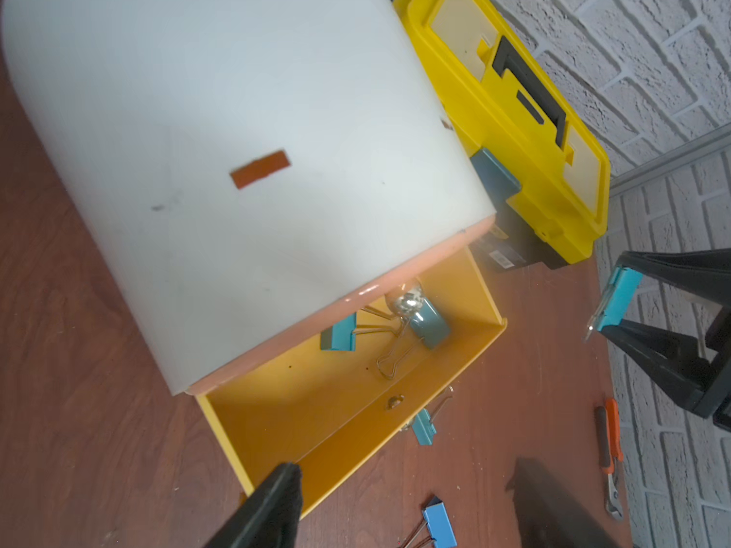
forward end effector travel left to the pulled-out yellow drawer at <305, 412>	4.8 in
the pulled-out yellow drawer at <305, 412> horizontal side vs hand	Left
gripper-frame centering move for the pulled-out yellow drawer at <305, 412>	3.2 in to the left / 4.2 in down
